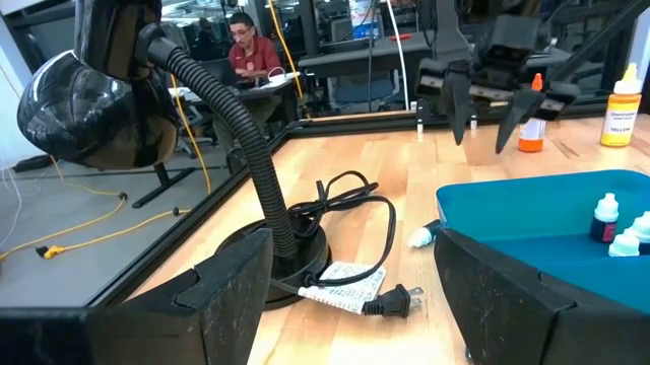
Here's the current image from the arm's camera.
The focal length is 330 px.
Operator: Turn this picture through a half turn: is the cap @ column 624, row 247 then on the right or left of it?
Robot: left
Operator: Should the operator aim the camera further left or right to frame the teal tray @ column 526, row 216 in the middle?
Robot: right
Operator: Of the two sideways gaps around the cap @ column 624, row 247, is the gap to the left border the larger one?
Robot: yes
